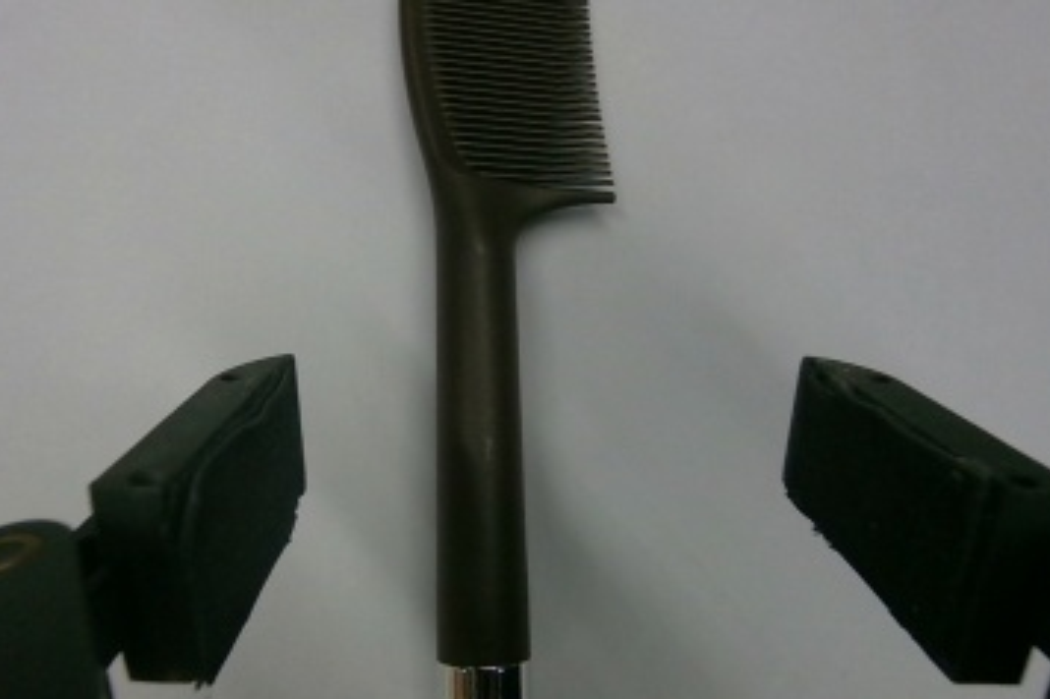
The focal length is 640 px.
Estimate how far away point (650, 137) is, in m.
0.171
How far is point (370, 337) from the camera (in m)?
0.152
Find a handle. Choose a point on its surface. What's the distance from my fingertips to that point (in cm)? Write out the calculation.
Where the fingertips would meet: at (542, 390), depth ≈ 11.2 cm
Handle: at (482, 550), depth ≈ 12.9 cm
Ahead = object depth − fingertip depth = 12.9 − 11.2 = 1.7 cm
Right of the fingertips ≈ -1.1 cm
Down from the fingertips ≈ 3.3 cm
Total distance = √(ahead² + right² + down²) = √(1.7² + (-1.1)² + 3.3²) = 3.9 cm
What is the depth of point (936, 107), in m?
0.182
